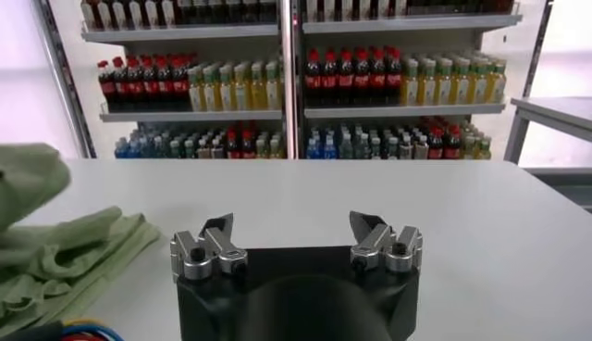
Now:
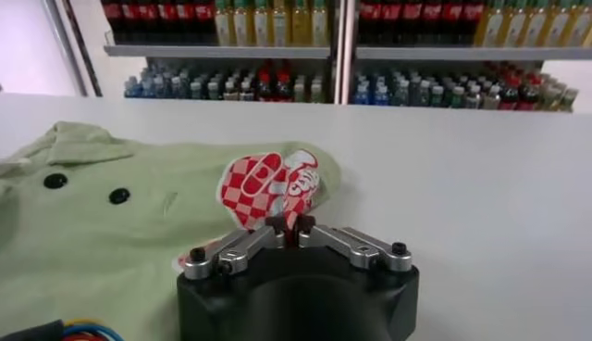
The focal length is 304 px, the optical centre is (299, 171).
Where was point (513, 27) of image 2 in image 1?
[427, 90]
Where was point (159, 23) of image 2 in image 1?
[144, 96]
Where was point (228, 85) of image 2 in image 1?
[201, 142]
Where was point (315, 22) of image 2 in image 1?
[269, 91]
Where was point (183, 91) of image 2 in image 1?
[164, 148]
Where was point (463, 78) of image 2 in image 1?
[401, 129]
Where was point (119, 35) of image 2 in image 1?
[113, 106]
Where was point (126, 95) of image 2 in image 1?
[115, 153]
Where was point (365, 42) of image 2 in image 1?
[311, 104]
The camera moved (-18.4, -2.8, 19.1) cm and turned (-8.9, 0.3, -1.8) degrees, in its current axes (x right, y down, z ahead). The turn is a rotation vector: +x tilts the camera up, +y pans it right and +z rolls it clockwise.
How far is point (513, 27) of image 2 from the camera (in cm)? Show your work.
Match in image 1: (427, 90)
Lens distortion: small
Corrected for the turn = (427, 90) rotated by (8.9, -0.3, 1.8) degrees = (435, 41)
Shift in x = 435 - 513 = -78 px
Pixels from centre = 435 - 299 = 136 px
Depth = (focal length × move right - pixels from centre × move ahead) / shift = (304 × (-18.4) - 136 × 19.1) / (-78) = (-5593.6 - 2597.6) / (-78) = -8191.2 / (-78) = 105.0 cm
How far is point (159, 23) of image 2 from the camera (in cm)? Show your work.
Match in image 1: (144, 96)
Lens distortion: small
Corrected for the turn = (144, 96) rotated by (8.9, -0.3, 1.8) degrees = (137, 38)
Shift in x = 137 - 159 = -22 px
Pixels from centre = 137 - 299 = -162 px
Depth = (focal length × move right - pixels from centre × move ahead) / shift = (304 × (-18.4) - (-162) × 19.1) / (-22) = (-5593.6 - (-3094.2)) / (-22) = -2499.4 / (-22) = 113.6 cm
